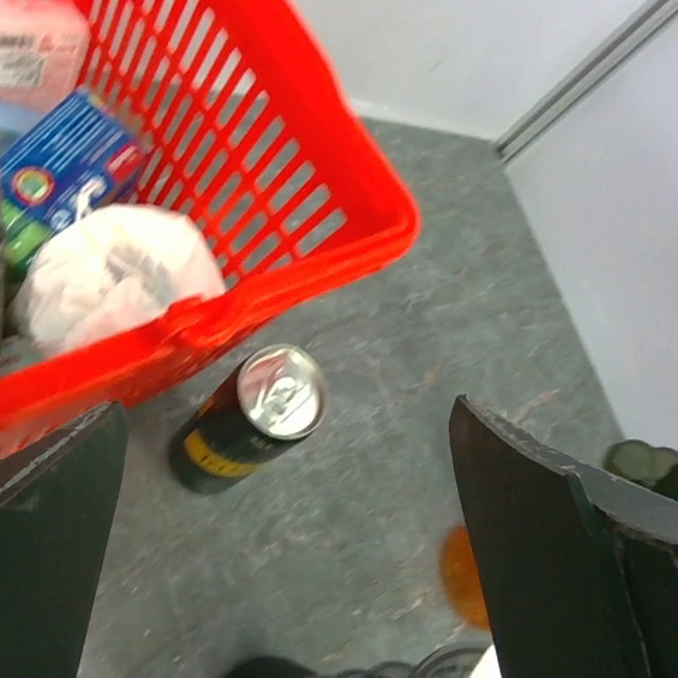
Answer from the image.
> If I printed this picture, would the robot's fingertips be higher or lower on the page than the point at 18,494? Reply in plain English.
The robot's fingertips are higher in the picture.
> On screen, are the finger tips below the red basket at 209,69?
Yes.
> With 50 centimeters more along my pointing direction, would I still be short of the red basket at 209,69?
No
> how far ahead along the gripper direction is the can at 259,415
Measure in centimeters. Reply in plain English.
In the gripper's forward direction, the gap from the tips to the can at 259,415 measures 10 centimeters.
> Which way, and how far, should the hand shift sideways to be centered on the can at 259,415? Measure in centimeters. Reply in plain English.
With respect to the gripper tips, the lateral displacement of the can at 259,415 is 2 centimeters left.
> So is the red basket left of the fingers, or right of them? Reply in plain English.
The side of the gripper that the red basket is on is the left.
